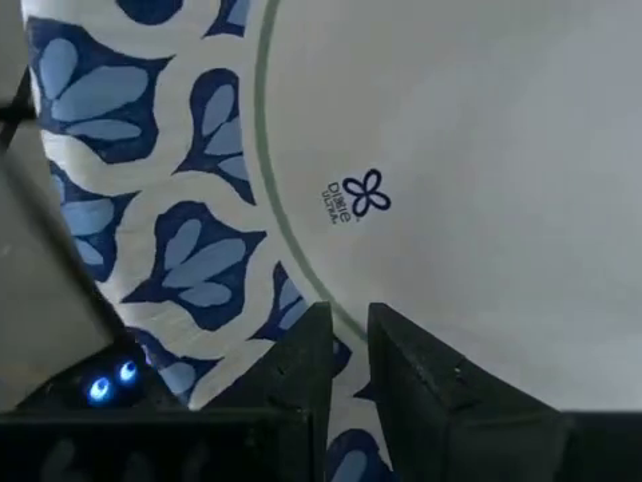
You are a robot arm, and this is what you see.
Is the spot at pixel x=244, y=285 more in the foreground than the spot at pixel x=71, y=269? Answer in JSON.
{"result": true}
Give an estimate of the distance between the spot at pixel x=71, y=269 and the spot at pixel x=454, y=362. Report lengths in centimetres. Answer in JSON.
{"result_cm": 225.7}
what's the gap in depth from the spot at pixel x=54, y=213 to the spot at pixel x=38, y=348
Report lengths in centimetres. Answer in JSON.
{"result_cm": 44.7}
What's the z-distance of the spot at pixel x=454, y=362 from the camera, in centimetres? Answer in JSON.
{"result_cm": 7.3}
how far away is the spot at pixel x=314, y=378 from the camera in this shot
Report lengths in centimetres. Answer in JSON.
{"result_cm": 6.8}
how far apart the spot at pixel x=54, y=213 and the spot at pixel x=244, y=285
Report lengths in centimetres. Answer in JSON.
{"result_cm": 215.4}
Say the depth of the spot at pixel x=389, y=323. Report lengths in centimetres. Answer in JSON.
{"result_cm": 9.2}
